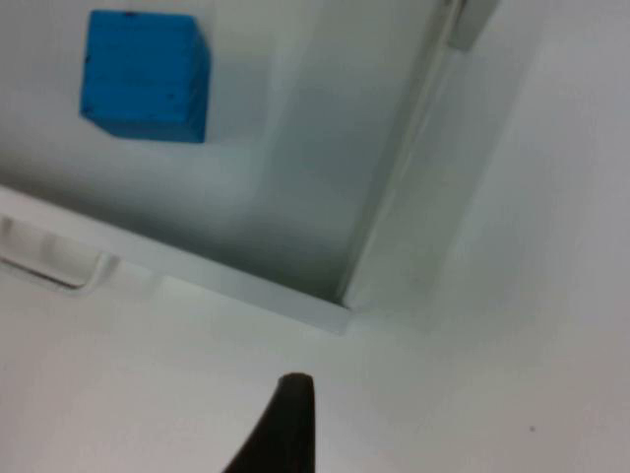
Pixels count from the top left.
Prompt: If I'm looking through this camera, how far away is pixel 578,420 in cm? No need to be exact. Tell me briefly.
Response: From the lens, pixel 578,420 is about 26 centimetres away.

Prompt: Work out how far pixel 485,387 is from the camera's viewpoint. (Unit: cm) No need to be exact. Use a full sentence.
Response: The distance from the camera to pixel 485,387 comes out to 26 centimetres.

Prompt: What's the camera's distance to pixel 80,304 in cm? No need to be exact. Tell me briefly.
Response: From the lens, pixel 80,304 is about 26 centimetres away.

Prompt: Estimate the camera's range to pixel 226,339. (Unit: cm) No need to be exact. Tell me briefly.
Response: Along the camera's viewing axis, pixel 226,339 is 26 centimetres out.

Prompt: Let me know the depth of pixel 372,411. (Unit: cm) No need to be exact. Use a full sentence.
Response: Relative to the camera, pixel 372,411 sits at a depth of 26 centimetres.

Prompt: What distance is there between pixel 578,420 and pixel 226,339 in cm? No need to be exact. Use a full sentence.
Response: A straight line from pixel 578,420 to pixel 226,339 would be 16 centimetres long.

